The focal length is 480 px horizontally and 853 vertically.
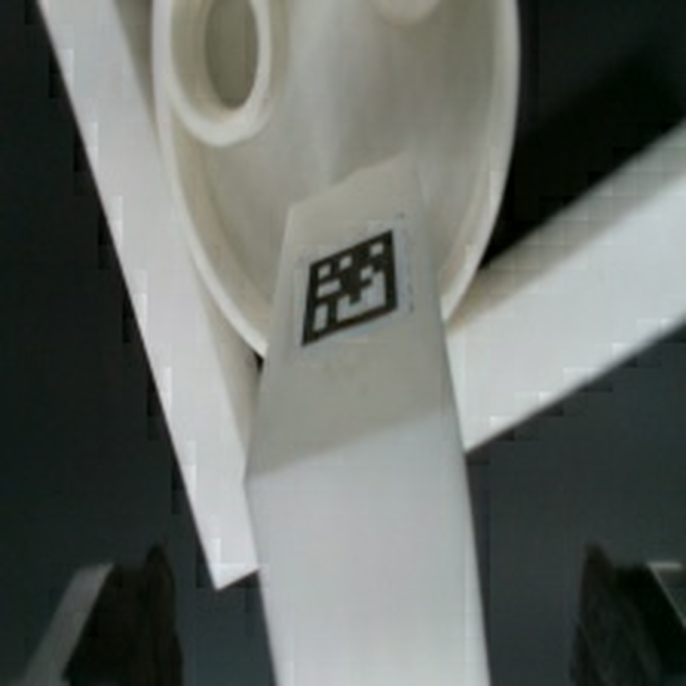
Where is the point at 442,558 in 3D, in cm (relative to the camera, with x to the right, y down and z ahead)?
(1.5, 2.0, 7.8)

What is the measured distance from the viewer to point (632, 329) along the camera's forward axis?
13.4 cm

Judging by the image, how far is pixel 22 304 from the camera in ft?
0.59

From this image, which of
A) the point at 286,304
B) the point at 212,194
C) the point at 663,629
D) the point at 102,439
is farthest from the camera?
the point at 102,439

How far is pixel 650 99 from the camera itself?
153 mm

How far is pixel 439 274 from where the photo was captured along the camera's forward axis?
0.15m

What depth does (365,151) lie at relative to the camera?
0.16m

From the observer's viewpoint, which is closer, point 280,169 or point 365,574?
point 365,574

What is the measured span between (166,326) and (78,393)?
0.205ft

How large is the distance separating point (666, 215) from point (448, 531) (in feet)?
0.31

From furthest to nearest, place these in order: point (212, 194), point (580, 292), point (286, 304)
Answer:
point (212, 194) → point (580, 292) → point (286, 304)

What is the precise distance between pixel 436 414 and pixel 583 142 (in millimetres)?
112

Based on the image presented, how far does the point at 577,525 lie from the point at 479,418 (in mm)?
61

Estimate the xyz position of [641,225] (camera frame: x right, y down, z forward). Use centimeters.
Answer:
(7.9, -1.7, 13.1)

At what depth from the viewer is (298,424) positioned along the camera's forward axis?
8.4cm

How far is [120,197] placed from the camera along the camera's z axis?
14.2cm

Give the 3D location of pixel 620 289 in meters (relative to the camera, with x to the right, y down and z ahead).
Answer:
(0.075, -0.007, 0.133)

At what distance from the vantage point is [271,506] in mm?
80

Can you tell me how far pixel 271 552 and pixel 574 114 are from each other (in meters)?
0.13

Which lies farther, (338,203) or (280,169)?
(280,169)

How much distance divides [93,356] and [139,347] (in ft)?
0.06

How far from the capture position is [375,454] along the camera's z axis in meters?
0.08
